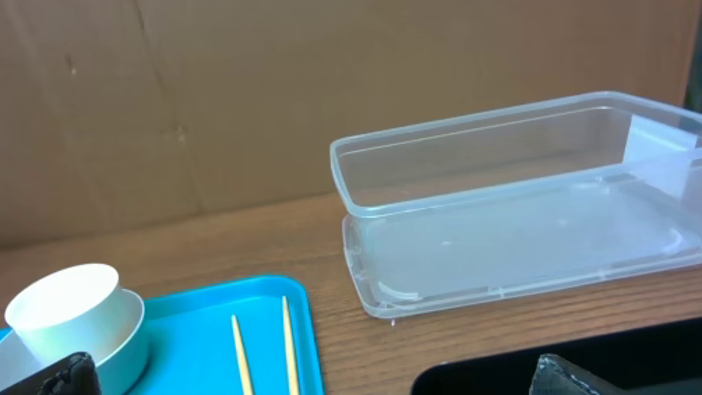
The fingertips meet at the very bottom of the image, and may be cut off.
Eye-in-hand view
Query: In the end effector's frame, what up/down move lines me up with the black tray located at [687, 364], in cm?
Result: Down: 12.9 centimeters
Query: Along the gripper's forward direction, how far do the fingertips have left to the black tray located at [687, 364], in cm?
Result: 14.2 centimeters
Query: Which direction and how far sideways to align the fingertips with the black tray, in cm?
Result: Right: 22.9 centimeters
